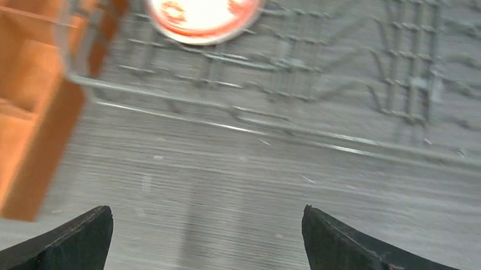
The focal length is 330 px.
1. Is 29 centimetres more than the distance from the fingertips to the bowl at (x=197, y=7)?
Yep
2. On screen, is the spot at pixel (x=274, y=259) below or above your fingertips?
Below
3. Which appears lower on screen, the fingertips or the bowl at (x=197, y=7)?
The fingertips
